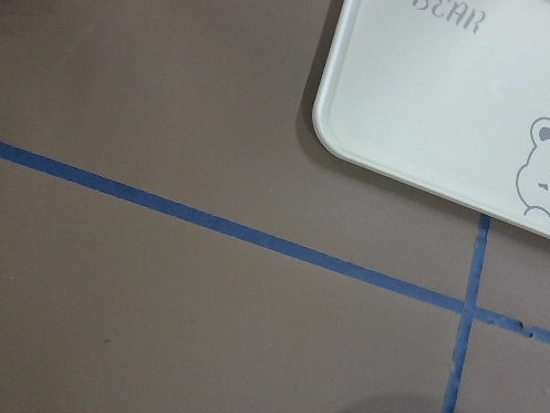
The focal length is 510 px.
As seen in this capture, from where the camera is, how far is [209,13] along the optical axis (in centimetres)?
37.4

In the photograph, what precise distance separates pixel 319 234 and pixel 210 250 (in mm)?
80

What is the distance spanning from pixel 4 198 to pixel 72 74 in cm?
9.3

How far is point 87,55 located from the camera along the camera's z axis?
34.4 centimetres

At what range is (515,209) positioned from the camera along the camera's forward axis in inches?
16.64

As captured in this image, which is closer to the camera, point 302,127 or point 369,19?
point 302,127

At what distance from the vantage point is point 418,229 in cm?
39.7

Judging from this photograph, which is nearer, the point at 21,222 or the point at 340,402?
the point at 21,222

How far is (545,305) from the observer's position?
0.420m

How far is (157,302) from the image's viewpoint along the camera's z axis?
1.093 feet

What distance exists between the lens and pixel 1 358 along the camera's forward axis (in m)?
0.302

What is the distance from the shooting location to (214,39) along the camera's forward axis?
372mm

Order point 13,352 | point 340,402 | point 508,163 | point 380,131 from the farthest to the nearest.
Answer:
point 508,163 → point 380,131 → point 340,402 → point 13,352

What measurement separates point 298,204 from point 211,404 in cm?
14.8

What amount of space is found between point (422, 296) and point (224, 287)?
0.150m

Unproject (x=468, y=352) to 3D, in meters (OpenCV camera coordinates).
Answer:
(0.145, 0.110, 0.394)

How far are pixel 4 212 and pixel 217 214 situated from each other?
13.5 centimetres

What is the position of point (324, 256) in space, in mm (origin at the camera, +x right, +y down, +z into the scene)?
(36, 36, 372)

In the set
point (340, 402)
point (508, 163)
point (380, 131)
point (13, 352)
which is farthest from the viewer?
point (508, 163)

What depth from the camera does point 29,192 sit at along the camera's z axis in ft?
1.051

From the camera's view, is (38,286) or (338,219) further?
(338,219)

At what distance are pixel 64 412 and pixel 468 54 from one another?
40.2cm

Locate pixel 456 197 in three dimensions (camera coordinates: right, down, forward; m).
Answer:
(0.138, -0.007, 0.400)
